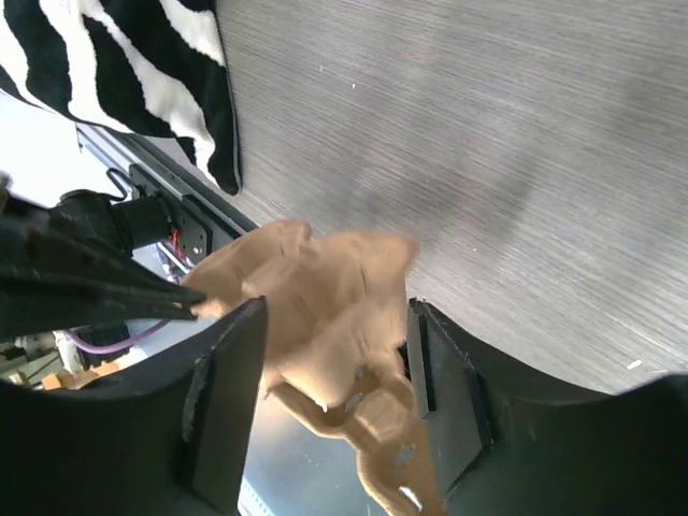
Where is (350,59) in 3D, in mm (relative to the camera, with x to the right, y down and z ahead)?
(4, -140, 297)

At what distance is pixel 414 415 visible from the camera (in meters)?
0.34

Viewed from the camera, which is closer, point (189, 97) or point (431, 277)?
point (431, 277)

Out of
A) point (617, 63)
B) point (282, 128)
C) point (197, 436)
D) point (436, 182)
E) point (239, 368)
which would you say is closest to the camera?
point (197, 436)

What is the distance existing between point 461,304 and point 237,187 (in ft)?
0.85

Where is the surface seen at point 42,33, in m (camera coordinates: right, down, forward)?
(-0.260, -0.192, 0.358)

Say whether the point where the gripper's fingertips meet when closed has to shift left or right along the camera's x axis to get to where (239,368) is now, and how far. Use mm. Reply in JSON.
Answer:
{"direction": "left", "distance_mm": 25}

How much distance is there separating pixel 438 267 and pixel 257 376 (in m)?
0.20

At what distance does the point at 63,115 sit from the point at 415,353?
464mm

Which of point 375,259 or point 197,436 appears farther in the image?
point 375,259

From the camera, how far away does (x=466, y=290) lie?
29.6 centimetres

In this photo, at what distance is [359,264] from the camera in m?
0.23

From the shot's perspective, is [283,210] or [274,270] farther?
[283,210]

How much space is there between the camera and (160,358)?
0.293 ft

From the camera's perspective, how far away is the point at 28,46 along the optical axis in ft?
1.22

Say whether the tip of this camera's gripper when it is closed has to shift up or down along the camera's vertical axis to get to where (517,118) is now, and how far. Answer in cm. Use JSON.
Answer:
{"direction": "up", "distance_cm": 9.6}

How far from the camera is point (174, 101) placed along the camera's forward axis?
1.315 feet

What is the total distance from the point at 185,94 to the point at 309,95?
5.74 inches

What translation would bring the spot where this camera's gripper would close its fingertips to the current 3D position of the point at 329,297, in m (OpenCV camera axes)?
(-0.007, 0.006, 0.101)

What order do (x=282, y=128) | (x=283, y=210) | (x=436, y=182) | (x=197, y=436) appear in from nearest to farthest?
(x=197, y=436) → (x=436, y=182) → (x=282, y=128) → (x=283, y=210)

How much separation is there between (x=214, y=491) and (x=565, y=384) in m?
0.08

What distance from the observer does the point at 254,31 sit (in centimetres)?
35.3

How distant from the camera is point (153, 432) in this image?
6.2cm

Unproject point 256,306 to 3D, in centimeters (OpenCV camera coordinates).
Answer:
(-2.8, 1.5, 13.2)

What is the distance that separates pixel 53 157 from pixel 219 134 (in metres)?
0.49

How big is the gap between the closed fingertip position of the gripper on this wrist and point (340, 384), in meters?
0.06

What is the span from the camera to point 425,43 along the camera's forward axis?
25.7 cm
